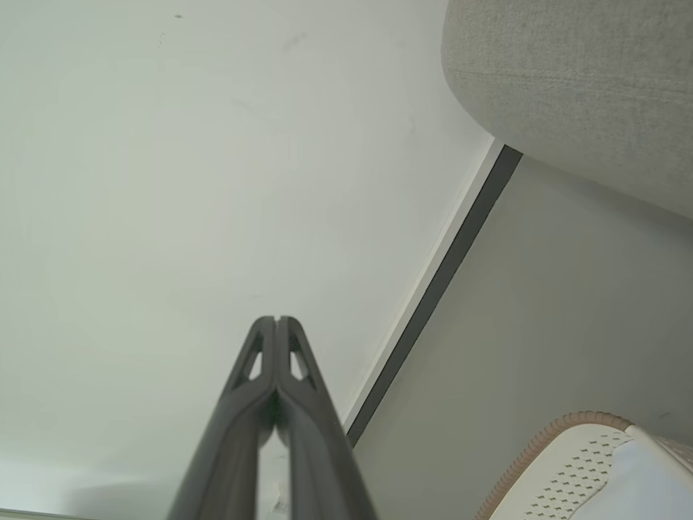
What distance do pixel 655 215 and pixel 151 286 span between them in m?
0.757

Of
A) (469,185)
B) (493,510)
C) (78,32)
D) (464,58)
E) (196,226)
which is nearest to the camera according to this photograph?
(464,58)

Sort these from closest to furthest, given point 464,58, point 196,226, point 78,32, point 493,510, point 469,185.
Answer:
1. point 464,58
2. point 493,510
3. point 78,32
4. point 196,226
5. point 469,185

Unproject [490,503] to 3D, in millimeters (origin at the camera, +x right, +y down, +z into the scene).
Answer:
(161, 270, 436)

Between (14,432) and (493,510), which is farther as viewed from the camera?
(14,432)

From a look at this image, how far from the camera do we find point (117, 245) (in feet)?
2.127

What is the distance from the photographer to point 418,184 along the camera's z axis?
0.736 m

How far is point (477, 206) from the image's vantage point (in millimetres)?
776

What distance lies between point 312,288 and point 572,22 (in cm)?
59.7

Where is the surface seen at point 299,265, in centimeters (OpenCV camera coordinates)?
(-9.1, 0.9, 75.0)

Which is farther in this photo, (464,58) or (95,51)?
(95,51)

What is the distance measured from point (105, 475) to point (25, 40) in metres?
0.969

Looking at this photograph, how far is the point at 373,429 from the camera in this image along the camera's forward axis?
97.0 cm

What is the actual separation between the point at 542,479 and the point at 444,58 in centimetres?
44.2

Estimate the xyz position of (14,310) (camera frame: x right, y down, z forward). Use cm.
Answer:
(-62.7, 8.9, 64.6)

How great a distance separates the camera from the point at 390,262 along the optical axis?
79.6cm

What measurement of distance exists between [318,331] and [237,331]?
171 mm

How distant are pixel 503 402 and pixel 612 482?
0.219 metres

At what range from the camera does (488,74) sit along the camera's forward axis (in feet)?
1.105

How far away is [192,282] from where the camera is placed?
2.343ft

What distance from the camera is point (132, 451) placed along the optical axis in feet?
2.857

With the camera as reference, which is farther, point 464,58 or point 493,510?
point 493,510

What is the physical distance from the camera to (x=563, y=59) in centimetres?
25.9
